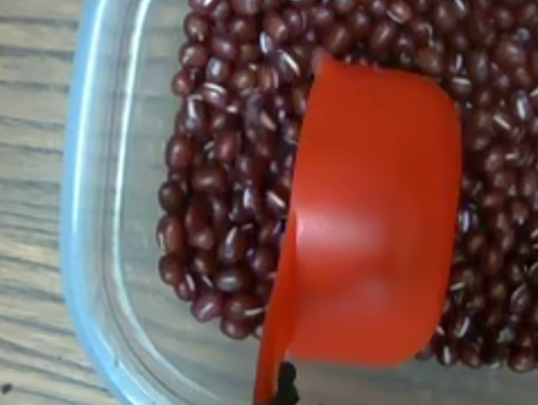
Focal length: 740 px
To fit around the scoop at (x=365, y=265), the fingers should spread 3.1 centimeters.
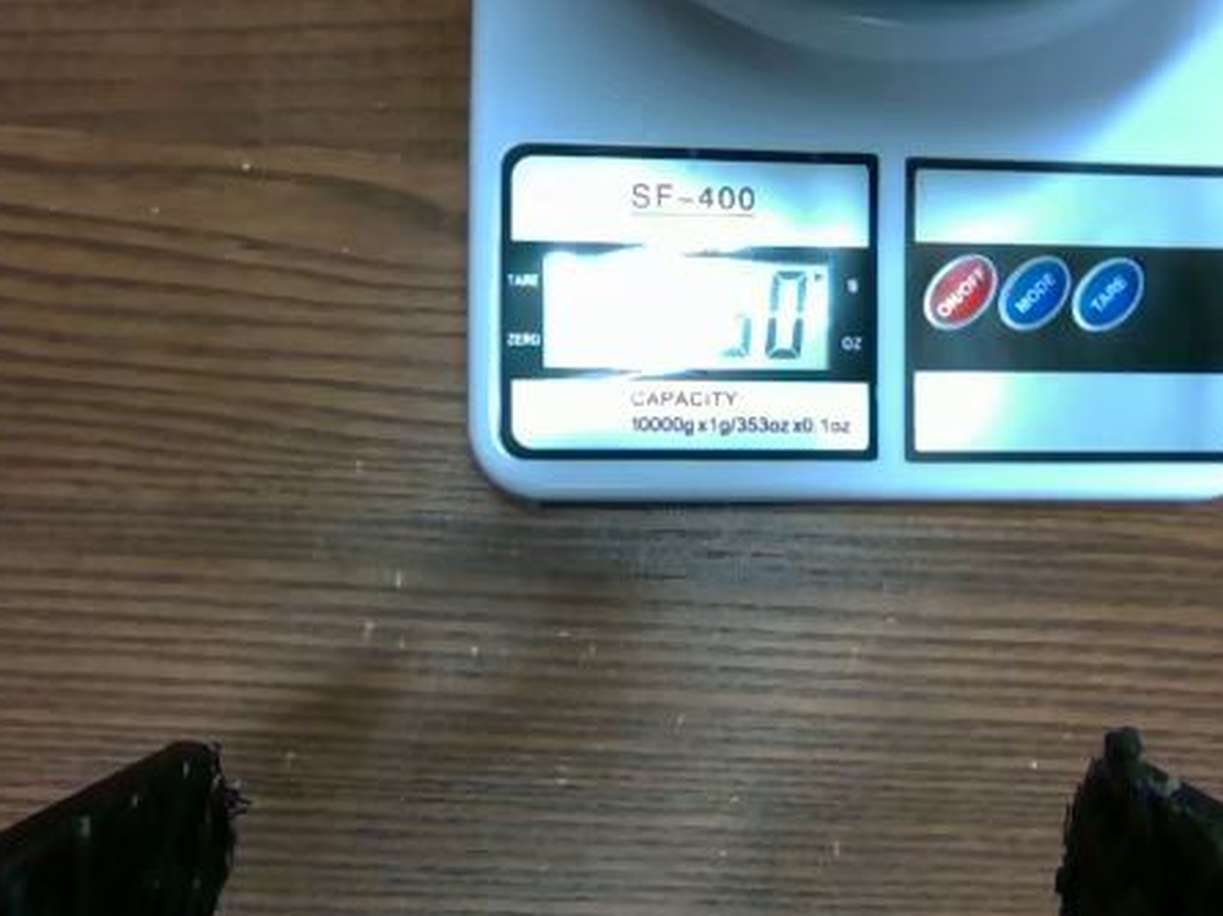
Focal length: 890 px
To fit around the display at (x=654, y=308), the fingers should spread 2.0 centimeters.
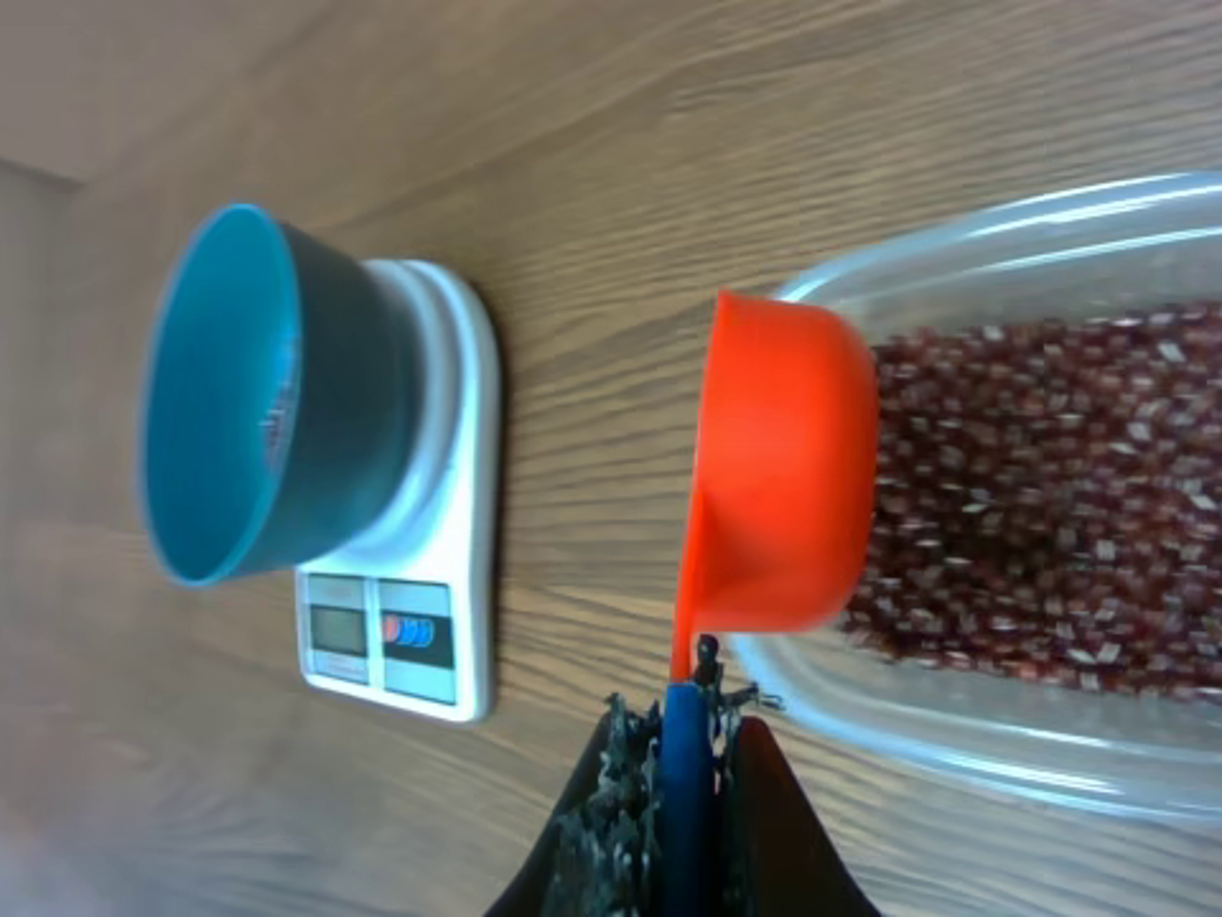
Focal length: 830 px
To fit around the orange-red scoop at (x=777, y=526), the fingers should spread 2.9 centimeters.
